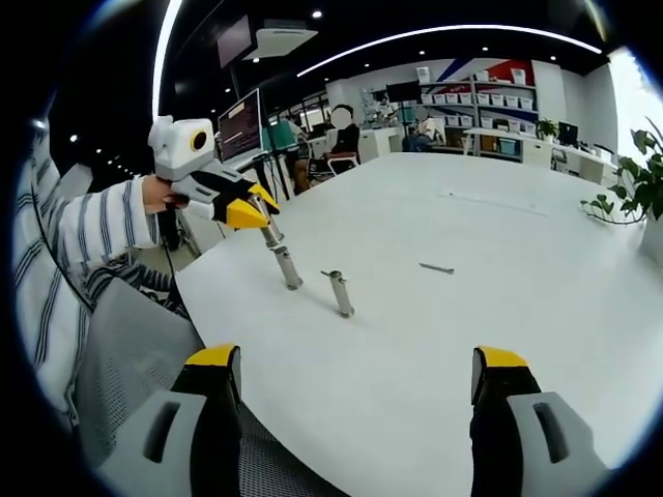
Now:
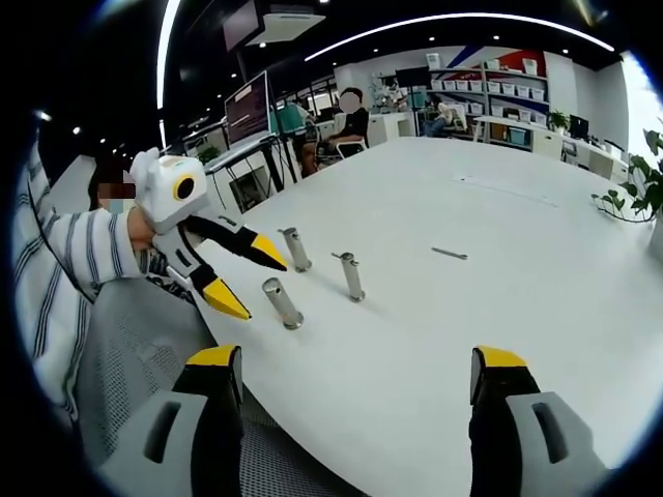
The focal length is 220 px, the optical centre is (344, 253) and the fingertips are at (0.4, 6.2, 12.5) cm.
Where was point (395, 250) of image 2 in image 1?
[383, 266]
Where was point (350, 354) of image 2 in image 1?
[341, 369]
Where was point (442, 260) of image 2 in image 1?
[430, 274]
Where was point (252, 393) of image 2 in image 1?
[248, 407]
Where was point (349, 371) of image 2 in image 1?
[340, 385]
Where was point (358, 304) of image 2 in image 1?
[348, 321]
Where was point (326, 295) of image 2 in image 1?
[317, 312]
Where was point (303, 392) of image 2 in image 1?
[296, 407]
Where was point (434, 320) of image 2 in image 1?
[422, 333]
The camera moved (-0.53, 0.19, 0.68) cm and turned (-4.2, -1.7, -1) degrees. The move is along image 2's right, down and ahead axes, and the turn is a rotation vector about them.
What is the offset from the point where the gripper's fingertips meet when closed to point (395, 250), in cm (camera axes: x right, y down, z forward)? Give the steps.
Match in image 1: (383, 266)
Lens distortion: small
Corrected for the turn = (383, 266) rotated by (4.2, 1.7, 1) degrees = (390, 251)
Shift in x = 390 - 395 = -5 px, too small to triangulate
Depth ~ 31.1 cm
Right of the camera = (x - centre x) * depth / focal length = (395 - 344) * 31.1 / 220 = 7.2 cm
Down from the camera = (y - centre y) * depth / focal length = (250 - 253) * 31.1 / 220 = -0.4 cm
Offset = (right, down, depth) - fingertips = (7.2, -0.4, 31.1) - (0.4, 6.2, 12.5) = (6.8, -6.6, 18.6) cm
Between the fingers? no
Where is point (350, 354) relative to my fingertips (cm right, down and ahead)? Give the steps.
Match in image 1: (341, 369)
Lens distortion: small
Corrected for the turn = (341, 369) rotated by (4.2, 1.7, 1) degrees = (346, 349)
Shift in y = 349 - 354 = -5 px, too small to triangulate
Depth ~ 19.8 cm
Right of the camera ~ 0.6 cm
Down from the camera ~ 9.9 cm
Offset = (right, down, depth) - fingertips = (0.6, 9.9, 19.8) - (0.4, 6.2, 12.5) = (0.2, 3.7, 7.3) cm
Between the fingers? no
